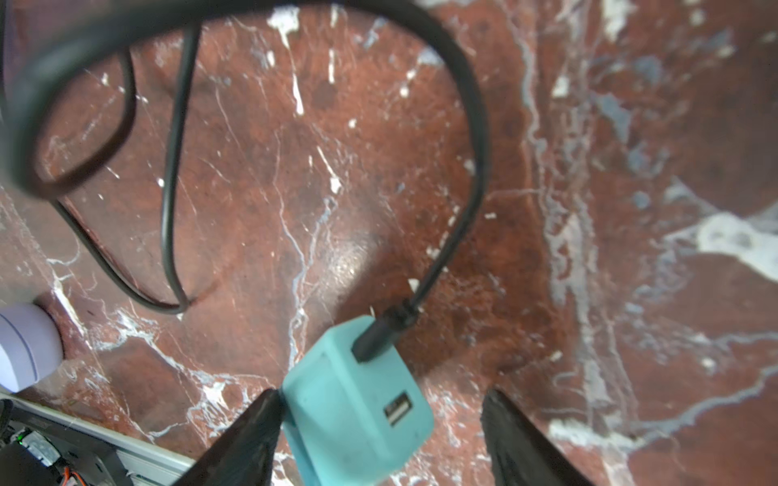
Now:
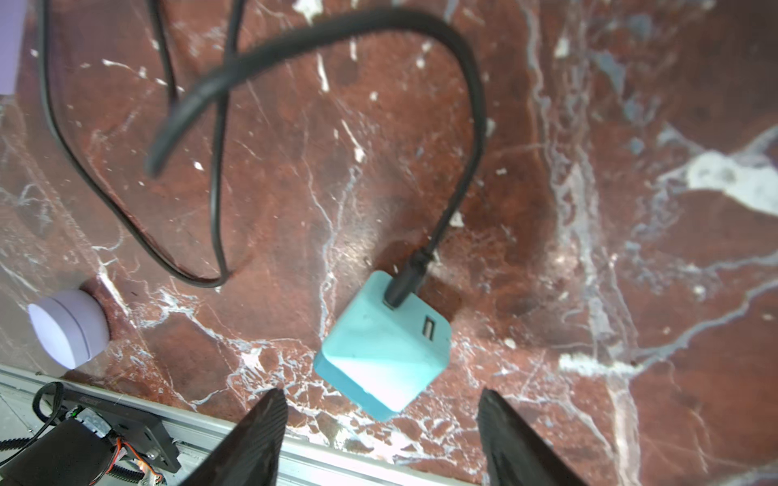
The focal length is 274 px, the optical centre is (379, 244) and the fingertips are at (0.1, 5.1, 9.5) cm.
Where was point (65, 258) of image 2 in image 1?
[18, 269]
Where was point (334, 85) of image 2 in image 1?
[309, 108]
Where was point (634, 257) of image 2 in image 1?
[636, 321]
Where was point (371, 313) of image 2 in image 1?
[337, 367]
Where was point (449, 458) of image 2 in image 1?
out of view
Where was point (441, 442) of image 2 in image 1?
out of view
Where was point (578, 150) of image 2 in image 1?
[575, 200]
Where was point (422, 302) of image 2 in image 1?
[397, 356]
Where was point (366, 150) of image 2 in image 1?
[343, 180]
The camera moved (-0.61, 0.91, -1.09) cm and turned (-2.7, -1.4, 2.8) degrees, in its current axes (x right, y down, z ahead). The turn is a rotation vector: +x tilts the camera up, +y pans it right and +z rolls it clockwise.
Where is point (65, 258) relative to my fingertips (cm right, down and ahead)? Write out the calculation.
Match in image 1: (18, 269)
Lens distortion: small
With the camera's turn undone = (18, 269) rotated by (2.7, 1.4, -2.8) degrees = (39, 272)
Parallax in x = 39 − 65 = -26 px
Pixels from centre = 39 − 379 = -340 px
Depth = (focal length × move right − pixels from centre × move ahead) / parallax = (274 × (-0.61) − (-340) × (-1.09)) / (-26) = (-167.14 − 370.6) / (-26) = -537.74 / (-26) = 20.7 cm
Right of the camera ≈ -23.9 cm
Down from the camera ≈ 0.9 cm
From the fingertips = (right, down, depth) − fingertips = (-23.9, 0.9, 20.7) − (0.1, 5.1, 9.5) = (-24.0, -4.2, 11.2) cm
Is that point where the fingertips would close? no
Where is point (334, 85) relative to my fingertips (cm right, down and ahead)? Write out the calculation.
Match in image 1: (309, 108)
Lens distortion: small
With the camera's turn undone = (309, 108) rotated by (2.7, 1.4, -2.8) degrees = (307, 96)
Parallax in x = 307 − 334 = -27 px
Pixels from centre = 307 − 379 = -72 px
Depth = (focal length × move right − pixels from centre × move ahead) / parallax = (274 × (-0.61) − (-72) × (-1.09)) / (-27) = (-167.14 − 78.48) / (-27) = -245.62 / (-27) = 9.1 cm
Right of the camera ≈ -1.5 cm
Down from the camera ≈ -5.0 cm
From the fingertips = (right, down, depth) − fingertips = (-1.5, -5.0, 9.1) − (0.1, 5.1, 9.5) = (-1.6, -10.1, -0.4) cm
Is that point where the fingertips would close? no
